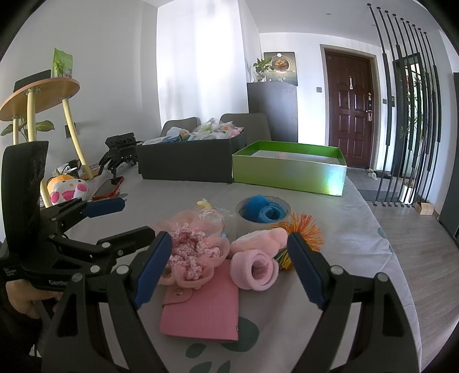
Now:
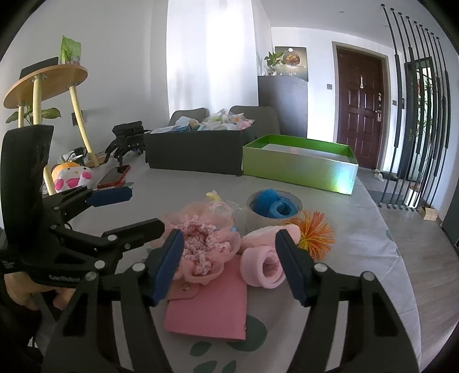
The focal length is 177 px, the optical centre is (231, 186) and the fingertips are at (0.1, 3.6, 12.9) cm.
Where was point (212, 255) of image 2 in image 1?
[202, 261]
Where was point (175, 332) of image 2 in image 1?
[171, 335]
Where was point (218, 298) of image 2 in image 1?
[210, 301]
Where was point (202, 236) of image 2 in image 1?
[193, 243]
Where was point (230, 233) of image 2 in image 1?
[219, 239]
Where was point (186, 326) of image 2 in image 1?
[181, 329]
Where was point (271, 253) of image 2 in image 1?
[259, 256]
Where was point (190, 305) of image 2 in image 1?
[183, 309]
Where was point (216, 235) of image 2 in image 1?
[206, 241]
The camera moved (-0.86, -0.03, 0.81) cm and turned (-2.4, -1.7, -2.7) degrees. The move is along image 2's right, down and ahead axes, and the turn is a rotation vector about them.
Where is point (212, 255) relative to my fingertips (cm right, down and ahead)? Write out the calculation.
In image 1: (202, 261)
Lens distortion: small
Corrected for the turn = (202, 261) rotated by (2.4, 1.7, 2.7) degrees = (205, 251)
Disparity in x = 205 - 212 = -7 px, too small to triangulate
Estimated depth: about 15.6 cm
Right of the camera: about -1.7 cm
Down from the camera: about 6.5 cm
Offset = (right, down, depth) - fingertips = (-1.7, 6.5, 15.6) - (0.1, 3.6, 12.9) = (-1.8, 2.9, 2.7) cm
Is that point where the fingertips would close? no
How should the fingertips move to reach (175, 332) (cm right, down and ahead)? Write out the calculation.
In image 1: (171, 335)
Lens distortion: too large to triangulate
Estimated depth: about 11.0 cm
Right of the camera: about -4.8 cm
Down from the camera: about 12.8 cm
Offset = (right, down, depth) - fingertips = (-4.8, 12.8, 11.0) - (0.1, 3.6, 12.9) = (-4.9, 9.2, -1.9) cm
Is that point where the fingertips would close? no
